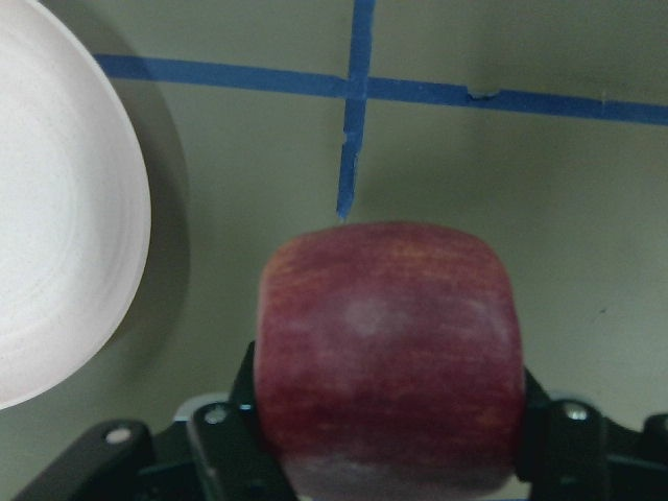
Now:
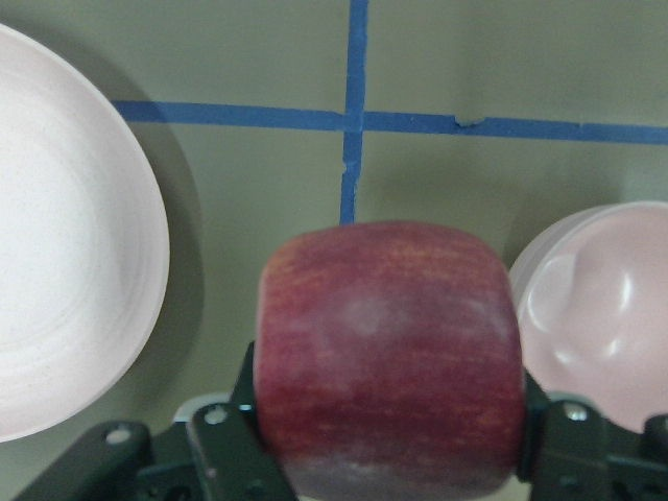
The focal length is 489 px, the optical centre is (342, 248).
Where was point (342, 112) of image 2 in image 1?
[345, 77]
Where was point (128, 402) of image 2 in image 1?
[108, 379]
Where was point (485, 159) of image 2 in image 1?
[498, 135]
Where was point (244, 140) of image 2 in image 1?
[238, 103]
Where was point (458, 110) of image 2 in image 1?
[471, 80]
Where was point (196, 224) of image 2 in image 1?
[184, 193]
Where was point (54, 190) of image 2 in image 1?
[31, 149]
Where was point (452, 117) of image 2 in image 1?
[464, 88]
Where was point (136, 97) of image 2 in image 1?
[121, 51]
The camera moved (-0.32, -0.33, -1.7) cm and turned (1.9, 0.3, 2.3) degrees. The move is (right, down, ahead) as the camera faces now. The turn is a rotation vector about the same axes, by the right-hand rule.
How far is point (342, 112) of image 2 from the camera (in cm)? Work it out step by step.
Match in image 1: (345, 77)
Lens distortion: small
Corrected for the turn = (345, 77) rotated by (-1.9, -0.3, -2.3) degrees = (336, 95)
Disparity in y = 95 - 112 = -17 px
Pixels from centre = 95 - 248 = -153 px
Depth = (focal length × move down - pixels from centre × move ahead) / disparity = (489 × (-0.33) - (-153) × (-1.7)) / (-17) = (-161.37 - 260.1) / (-17) = -421.47 / (-17) = 24.8 cm
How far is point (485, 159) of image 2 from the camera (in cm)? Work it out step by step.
Match in image 1: (498, 135)
Lens distortion: small
Corrected for the turn = (498, 135) rotated by (-1.9, -0.3, -2.3) degrees = (490, 146)
Disparity in y = 146 - 159 = -13 px
Pixels from centre = 146 - 248 = -102 px
Depth = (focal length × move down - pixels from centre × move ahead) / disparity = (489 × (-0.33) - (-102) × (-1.7)) / (-13) = (-161.37 - 173.4) / (-13) = -334.77 / (-13) = 25.8 cm
